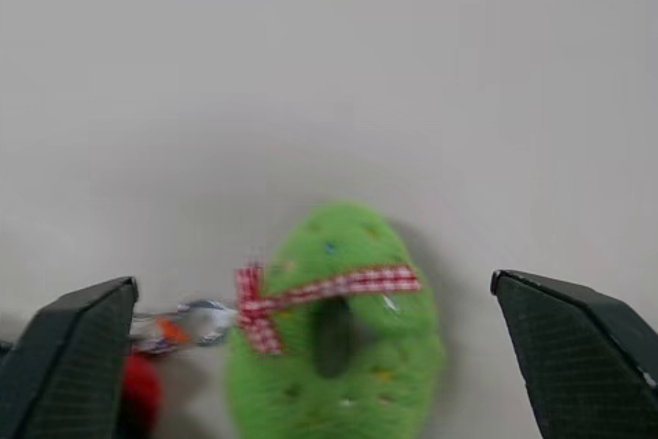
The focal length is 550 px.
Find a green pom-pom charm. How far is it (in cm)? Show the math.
Location: (343, 383)
Endpoints: (225, 359), (438, 325)
Apparent span = sqrt((438 - 225)^2 + (359 - 325)^2) = 216 px
Actual span ≈ 5.9 cm
Depth = focal length * actual span / apparent span = 550 * 5.9 / 216 = 15.0 cm
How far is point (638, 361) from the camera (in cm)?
6.7
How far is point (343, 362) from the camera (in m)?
0.146
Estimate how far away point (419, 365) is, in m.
0.141
